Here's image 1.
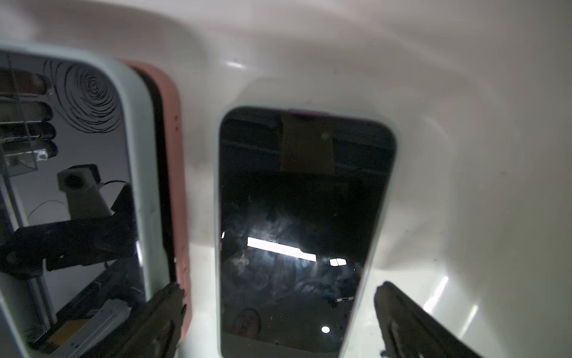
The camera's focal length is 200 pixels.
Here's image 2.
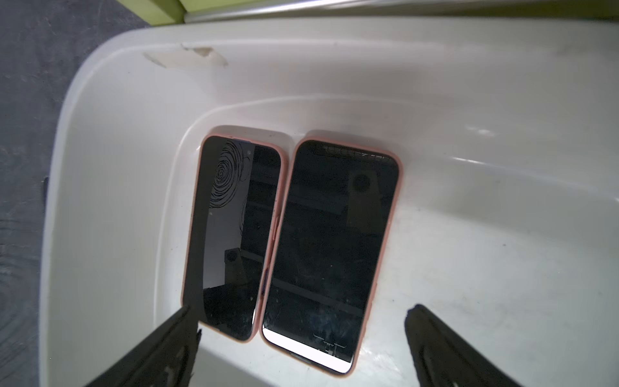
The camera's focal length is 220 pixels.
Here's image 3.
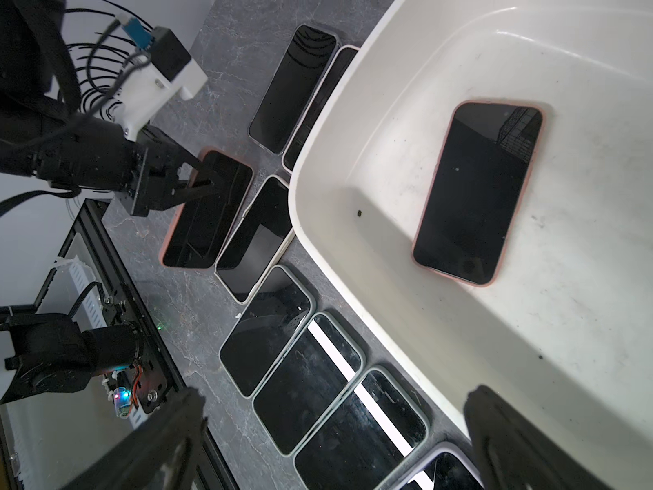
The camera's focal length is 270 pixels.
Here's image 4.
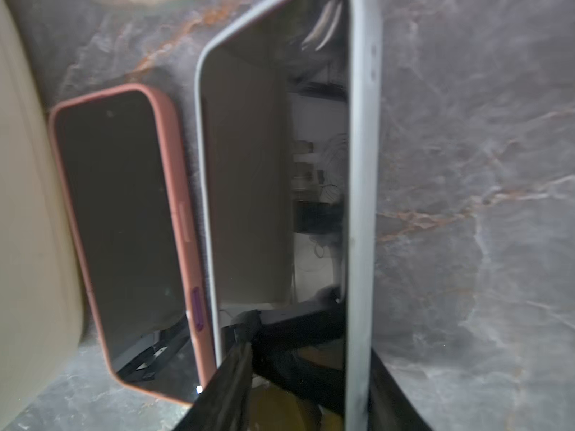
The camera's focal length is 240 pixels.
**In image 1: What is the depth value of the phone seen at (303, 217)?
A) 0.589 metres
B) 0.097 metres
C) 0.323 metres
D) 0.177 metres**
B

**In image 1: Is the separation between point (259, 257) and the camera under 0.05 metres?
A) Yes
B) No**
B

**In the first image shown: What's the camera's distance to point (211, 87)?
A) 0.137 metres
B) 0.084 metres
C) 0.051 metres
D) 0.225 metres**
B

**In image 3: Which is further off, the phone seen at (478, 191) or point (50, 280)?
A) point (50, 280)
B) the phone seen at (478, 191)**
A

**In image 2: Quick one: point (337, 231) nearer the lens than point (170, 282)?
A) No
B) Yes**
B

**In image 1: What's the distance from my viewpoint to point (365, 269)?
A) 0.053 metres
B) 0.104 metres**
B

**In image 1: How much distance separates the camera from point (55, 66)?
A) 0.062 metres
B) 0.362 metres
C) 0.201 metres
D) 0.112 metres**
A

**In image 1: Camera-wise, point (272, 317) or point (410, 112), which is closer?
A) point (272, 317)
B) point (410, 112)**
B

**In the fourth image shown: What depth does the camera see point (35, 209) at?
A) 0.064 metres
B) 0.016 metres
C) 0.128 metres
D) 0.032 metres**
C

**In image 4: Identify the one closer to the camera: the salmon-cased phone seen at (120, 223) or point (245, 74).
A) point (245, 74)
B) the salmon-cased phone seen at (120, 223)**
A

